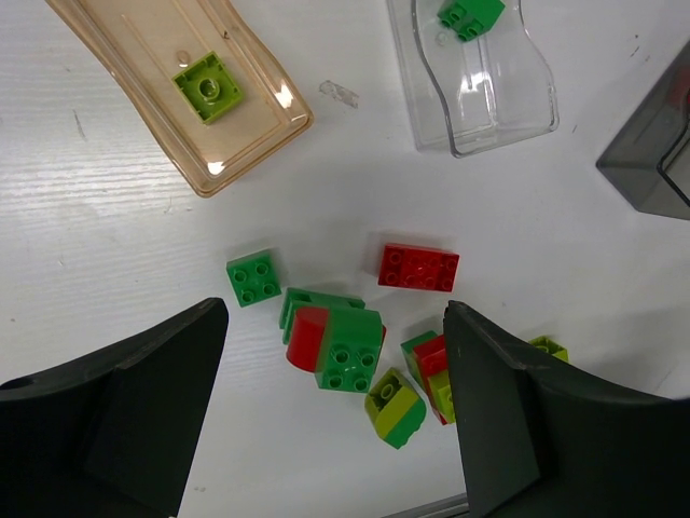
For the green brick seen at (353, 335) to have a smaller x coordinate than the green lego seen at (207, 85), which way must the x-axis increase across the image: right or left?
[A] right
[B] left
[B] left
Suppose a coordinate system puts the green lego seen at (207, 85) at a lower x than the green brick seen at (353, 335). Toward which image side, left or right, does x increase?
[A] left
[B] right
[B] right
